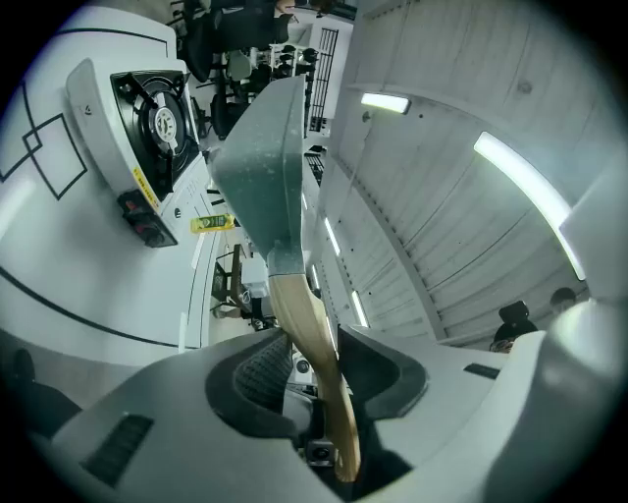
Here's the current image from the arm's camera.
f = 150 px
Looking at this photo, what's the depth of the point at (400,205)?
225.0 cm
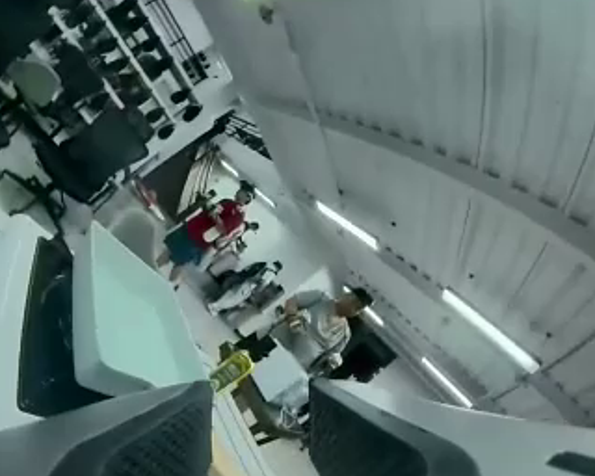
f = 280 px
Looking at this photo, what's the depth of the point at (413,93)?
219.7 cm
